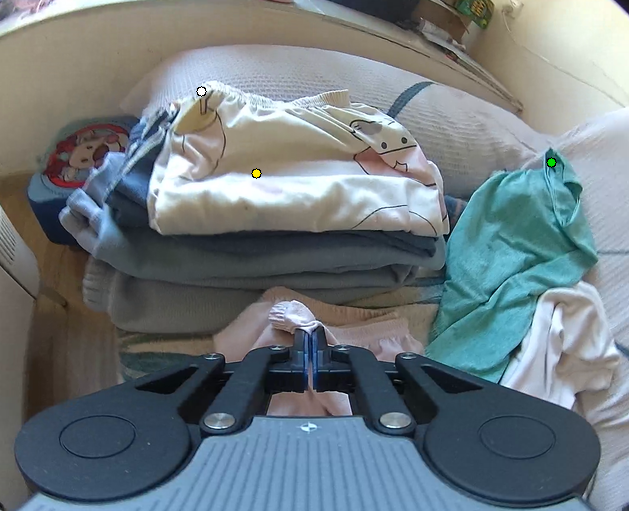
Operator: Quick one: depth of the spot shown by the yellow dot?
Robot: 20.2 cm.
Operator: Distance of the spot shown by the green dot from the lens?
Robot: 37.5 cm.
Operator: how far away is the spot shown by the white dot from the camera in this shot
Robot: 19.8 cm.
